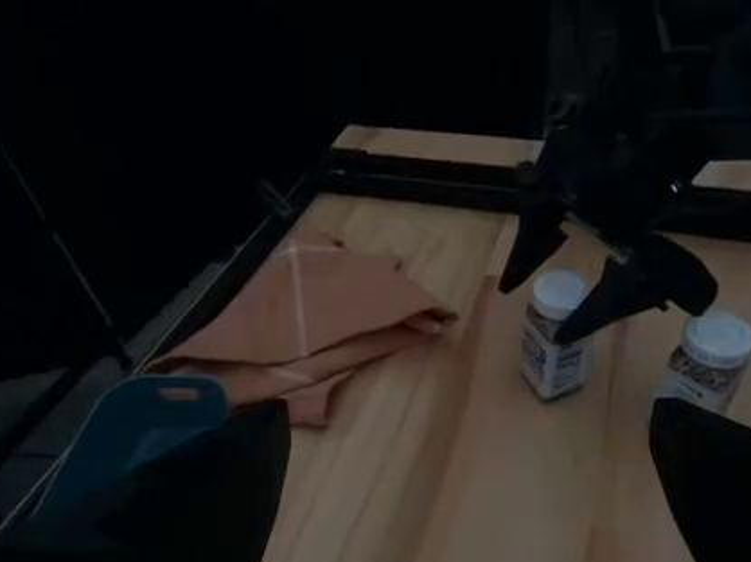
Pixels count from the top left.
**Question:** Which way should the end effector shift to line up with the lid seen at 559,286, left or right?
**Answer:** right

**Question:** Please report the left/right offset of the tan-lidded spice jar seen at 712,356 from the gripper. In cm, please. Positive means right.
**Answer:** 17.9

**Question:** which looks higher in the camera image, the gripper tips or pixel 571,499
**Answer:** the gripper tips

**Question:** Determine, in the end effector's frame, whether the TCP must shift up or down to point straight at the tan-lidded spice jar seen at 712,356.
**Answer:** down

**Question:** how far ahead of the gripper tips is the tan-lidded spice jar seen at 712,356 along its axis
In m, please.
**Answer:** 0.254

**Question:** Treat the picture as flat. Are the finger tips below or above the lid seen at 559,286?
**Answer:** below

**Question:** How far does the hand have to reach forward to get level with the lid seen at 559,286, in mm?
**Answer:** 322

